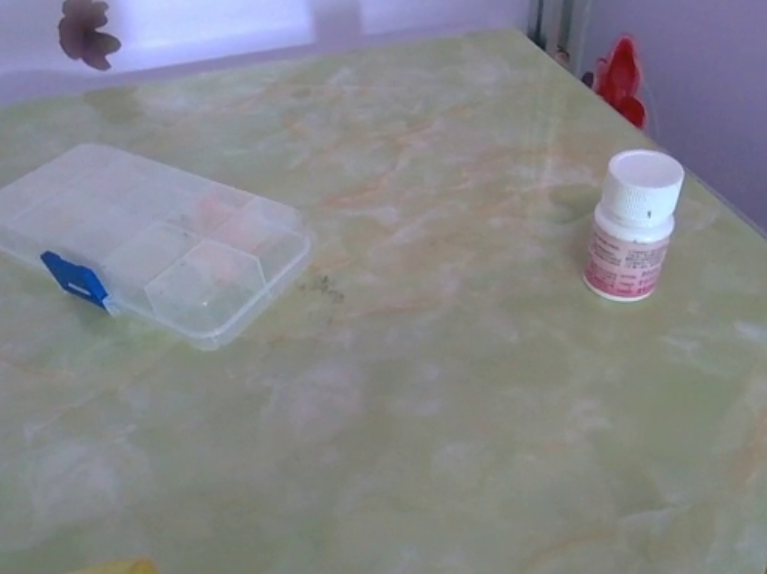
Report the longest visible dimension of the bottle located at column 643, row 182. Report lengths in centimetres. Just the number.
5.6
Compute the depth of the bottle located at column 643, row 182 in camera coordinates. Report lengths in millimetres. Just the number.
202
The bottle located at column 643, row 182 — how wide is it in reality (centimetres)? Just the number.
2.7
